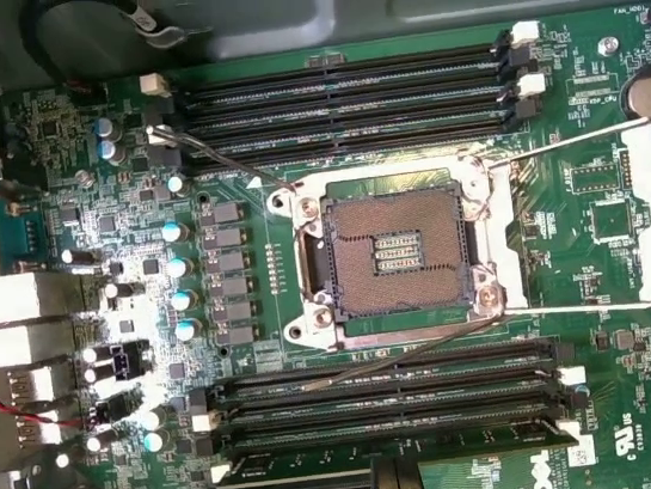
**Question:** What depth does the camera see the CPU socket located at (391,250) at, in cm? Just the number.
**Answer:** 20.1

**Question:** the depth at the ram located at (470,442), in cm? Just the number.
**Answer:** 18.5

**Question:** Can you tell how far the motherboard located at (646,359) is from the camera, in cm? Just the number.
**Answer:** 20.0

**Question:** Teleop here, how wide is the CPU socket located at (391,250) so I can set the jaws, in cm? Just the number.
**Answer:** 5.8

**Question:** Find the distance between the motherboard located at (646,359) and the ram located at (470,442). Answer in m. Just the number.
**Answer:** 0.087

